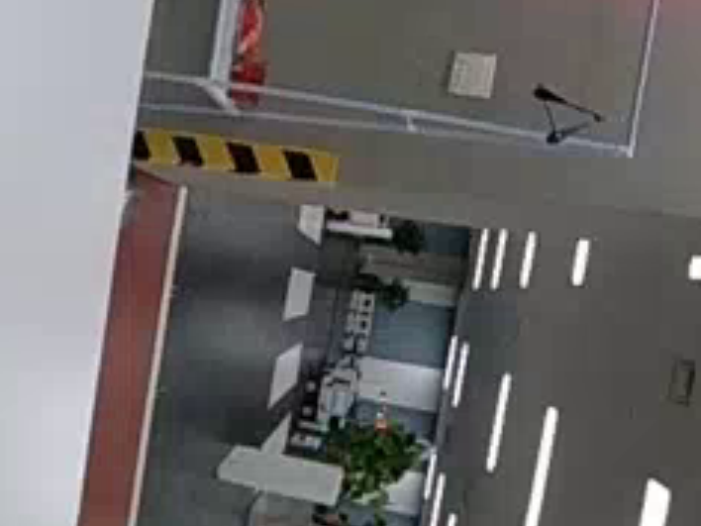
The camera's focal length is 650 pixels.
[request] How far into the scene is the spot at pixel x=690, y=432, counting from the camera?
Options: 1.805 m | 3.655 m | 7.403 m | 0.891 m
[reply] 3.655 m
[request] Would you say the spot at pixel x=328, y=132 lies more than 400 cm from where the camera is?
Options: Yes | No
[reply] No
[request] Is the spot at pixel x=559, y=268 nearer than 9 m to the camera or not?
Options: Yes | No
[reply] Yes
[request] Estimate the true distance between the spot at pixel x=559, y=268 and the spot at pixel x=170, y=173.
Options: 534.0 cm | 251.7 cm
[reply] 534.0 cm
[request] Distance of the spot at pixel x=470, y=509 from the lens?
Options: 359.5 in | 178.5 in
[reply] 359.5 in
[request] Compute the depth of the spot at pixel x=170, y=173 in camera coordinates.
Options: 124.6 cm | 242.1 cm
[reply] 242.1 cm
